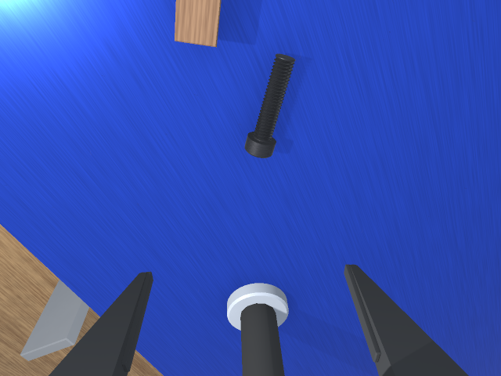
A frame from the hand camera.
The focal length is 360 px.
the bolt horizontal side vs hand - right
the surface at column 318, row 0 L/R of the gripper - right
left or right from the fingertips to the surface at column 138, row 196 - left
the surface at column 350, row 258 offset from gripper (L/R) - 147 mm to the right
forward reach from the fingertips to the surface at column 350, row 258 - 270 mm
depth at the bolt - 348 mm
